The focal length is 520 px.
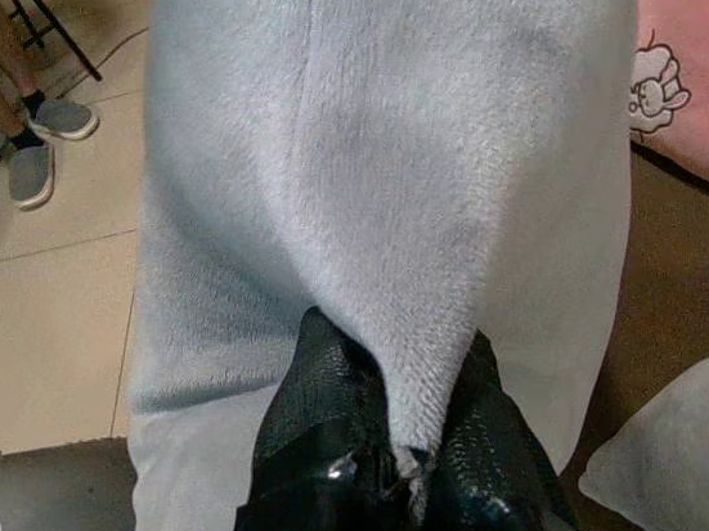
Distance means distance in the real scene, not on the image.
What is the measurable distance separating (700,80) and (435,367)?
51.9cm

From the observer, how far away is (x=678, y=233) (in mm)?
497

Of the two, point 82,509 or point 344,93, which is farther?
point 82,509

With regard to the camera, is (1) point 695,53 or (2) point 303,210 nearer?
(2) point 303,210

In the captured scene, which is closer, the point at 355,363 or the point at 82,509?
the point at 355,363

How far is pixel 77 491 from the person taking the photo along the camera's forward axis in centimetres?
27.7

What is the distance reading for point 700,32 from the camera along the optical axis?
445mm

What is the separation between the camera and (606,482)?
0.39 meters

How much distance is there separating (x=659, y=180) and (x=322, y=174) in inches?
21.93

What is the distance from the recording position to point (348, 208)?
0.07 m

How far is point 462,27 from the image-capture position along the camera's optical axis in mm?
73

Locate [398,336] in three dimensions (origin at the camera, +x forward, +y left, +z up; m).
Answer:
(0.061, -0.005, -0.008)

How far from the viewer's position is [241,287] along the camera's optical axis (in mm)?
114

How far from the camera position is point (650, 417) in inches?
14.60

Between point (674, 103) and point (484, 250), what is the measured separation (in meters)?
0.52

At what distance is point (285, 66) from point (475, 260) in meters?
0.04

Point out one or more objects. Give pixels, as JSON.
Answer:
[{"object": "tile floor", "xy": [32, 322]}]

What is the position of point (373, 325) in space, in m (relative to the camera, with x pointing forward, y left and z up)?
(0.062, -0.002, -0.007)
